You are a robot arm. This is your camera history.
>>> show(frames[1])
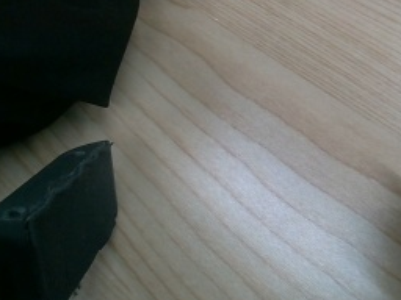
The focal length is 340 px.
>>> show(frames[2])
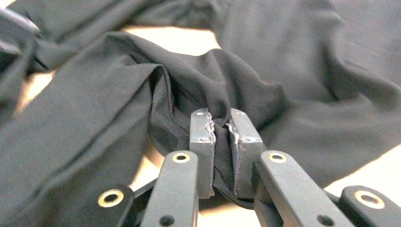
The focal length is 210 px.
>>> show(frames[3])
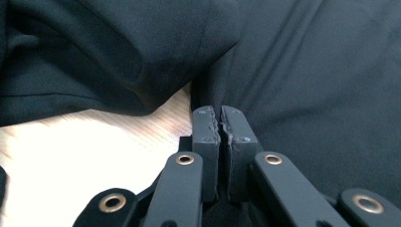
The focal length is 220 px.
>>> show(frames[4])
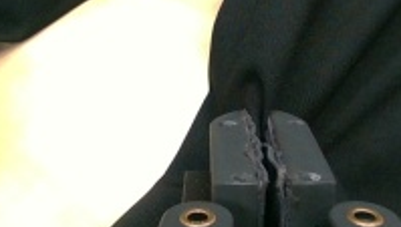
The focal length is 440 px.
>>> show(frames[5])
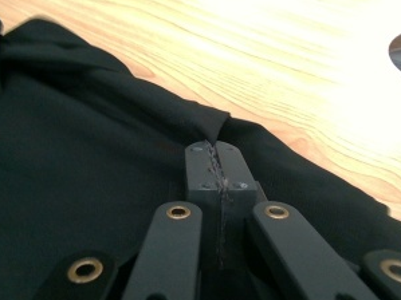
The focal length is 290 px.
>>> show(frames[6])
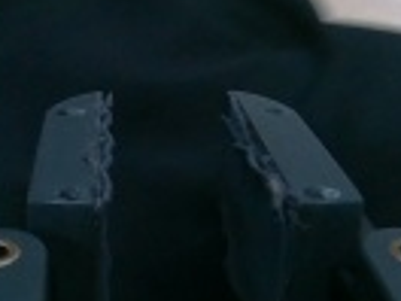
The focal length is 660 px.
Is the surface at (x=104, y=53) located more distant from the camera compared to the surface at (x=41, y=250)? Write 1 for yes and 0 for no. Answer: 1
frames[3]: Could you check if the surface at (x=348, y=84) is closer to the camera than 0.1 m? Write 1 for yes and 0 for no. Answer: 0
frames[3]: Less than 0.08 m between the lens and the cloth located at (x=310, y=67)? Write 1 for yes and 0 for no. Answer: 0
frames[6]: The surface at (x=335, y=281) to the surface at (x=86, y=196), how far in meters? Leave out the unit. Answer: 0.03
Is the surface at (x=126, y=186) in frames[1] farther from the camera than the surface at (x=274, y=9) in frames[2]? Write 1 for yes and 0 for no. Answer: 0
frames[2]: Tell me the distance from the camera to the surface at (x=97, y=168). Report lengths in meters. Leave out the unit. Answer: 0.13
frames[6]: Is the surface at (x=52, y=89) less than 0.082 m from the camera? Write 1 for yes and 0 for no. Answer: 0
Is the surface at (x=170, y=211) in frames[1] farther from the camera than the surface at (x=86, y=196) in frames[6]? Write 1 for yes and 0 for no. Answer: 1
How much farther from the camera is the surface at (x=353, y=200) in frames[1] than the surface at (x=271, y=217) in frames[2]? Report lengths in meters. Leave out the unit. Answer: 0.03
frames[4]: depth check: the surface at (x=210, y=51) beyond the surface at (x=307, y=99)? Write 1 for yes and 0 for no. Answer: 1
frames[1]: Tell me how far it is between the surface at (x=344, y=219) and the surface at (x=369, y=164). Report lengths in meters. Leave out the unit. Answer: 0.02
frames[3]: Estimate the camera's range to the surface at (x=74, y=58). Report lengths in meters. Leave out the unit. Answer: 0.11
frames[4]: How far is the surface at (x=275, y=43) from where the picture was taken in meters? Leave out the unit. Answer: 0.14
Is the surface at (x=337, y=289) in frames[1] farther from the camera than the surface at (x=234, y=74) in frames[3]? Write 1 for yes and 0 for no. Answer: 0
